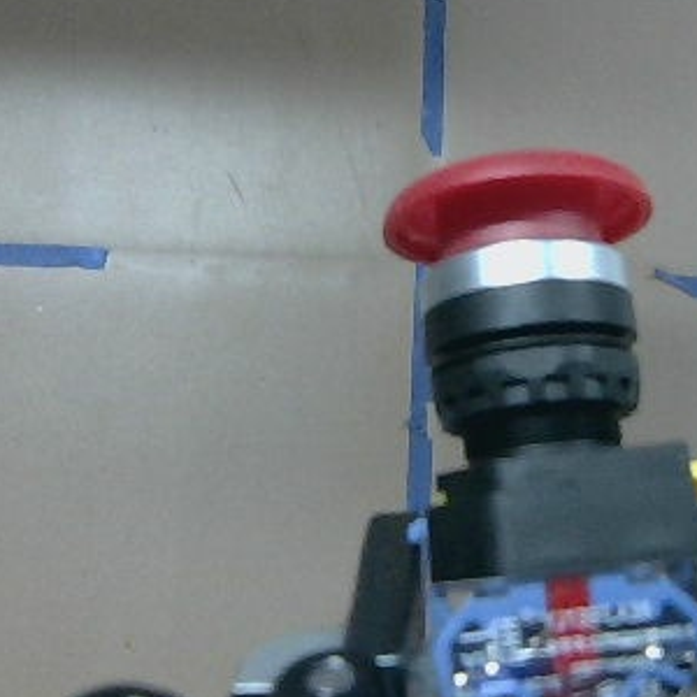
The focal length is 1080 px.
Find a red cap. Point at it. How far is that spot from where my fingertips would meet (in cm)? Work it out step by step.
Where the fingertips would meet: pixel (553, 577), depth ≈ 16.0 cm
Red cap: pixel (528, 193), depth ≈ 16.2 cm
Forward = object depth − fingertip depth = 16.2 − 16.0 = 0.2 cm
Right of the fingertips ≈ -0.4 cm
Down from the fingertips ≈ -5.7 cm
Distance = √(forward² + right² + down²) = √(0.2² + (-0.4)² + (-5.7)²) = 5.7 cm
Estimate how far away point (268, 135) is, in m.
0.489
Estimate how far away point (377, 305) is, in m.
0.467
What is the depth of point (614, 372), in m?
0.150
